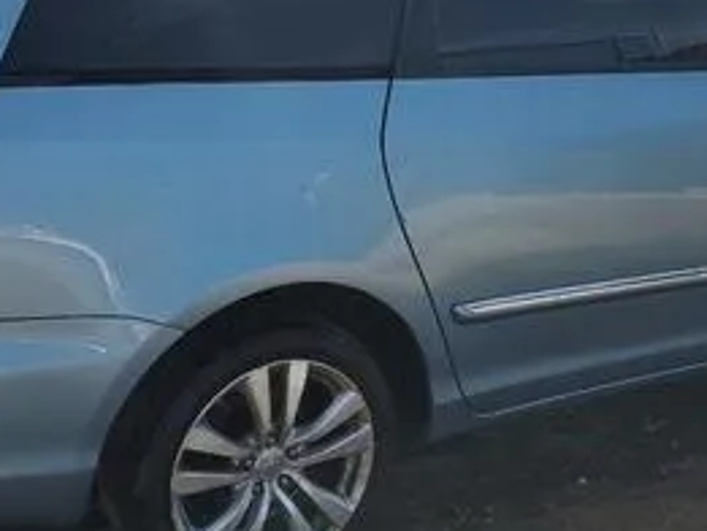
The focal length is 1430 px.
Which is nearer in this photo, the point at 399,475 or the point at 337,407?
the point at 337,407

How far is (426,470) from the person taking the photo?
4123 millimetres

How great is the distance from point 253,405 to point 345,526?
445 millimetres

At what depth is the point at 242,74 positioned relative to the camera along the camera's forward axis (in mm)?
3062

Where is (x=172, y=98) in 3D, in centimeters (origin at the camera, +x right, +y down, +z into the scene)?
(-37, -35, 297)

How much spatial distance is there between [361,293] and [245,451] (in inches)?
17.3

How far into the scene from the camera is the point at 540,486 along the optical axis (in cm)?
402

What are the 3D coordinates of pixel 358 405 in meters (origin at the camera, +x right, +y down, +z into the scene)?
(0.01, 0.33, 3.38)

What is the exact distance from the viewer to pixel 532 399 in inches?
146

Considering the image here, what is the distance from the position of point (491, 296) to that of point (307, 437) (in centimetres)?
56

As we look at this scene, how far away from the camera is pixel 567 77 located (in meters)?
3.50

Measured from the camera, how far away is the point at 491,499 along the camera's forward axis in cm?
393

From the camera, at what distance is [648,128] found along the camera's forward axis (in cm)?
361

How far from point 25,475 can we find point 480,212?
1.18 meters

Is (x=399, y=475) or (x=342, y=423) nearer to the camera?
(x=342, y=423)

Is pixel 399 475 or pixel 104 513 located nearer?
pixel 104 513

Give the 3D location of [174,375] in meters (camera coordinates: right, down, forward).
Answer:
(-0.38, 0.24, 3.11)

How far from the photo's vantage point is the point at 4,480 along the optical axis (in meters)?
2.97

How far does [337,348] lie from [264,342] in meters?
0.20

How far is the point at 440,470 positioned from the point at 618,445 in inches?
22.7

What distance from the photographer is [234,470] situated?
3.26m
